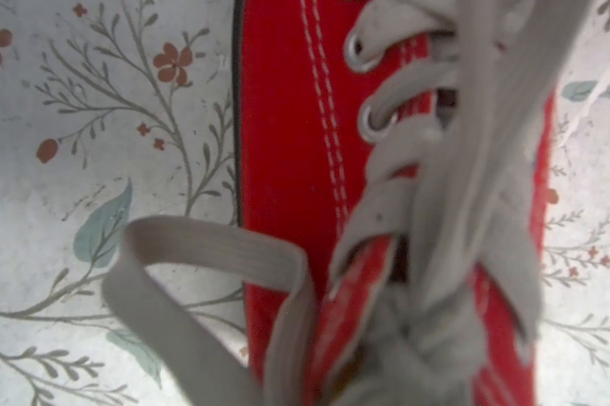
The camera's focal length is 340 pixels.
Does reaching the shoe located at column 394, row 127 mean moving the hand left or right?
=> Right
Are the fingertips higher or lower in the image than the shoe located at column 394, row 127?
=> Lower
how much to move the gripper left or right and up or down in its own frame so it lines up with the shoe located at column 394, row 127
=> Right by 1.8 cm / up by 6.7 cm
